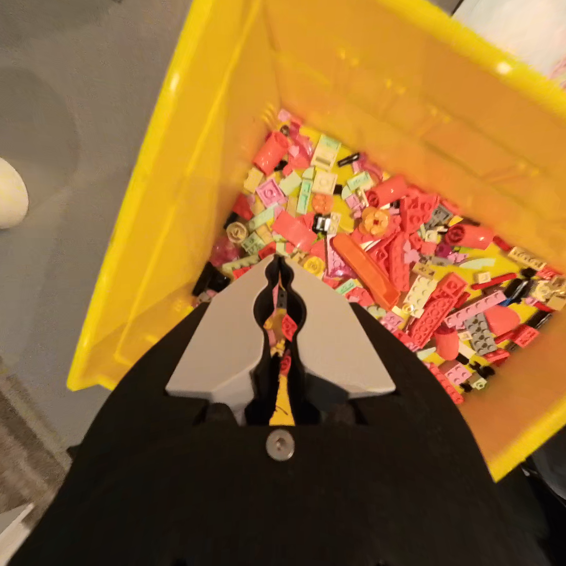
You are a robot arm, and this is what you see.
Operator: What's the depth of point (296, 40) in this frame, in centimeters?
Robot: 11.0 centimeters
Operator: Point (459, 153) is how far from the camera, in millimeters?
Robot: 120 millimeters
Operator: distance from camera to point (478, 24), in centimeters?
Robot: 14.7 centimeters
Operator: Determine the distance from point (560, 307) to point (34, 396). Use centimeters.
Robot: 50.3 centimeters
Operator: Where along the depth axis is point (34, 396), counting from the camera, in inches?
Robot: 10.4 inches
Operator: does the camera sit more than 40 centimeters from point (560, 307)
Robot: No
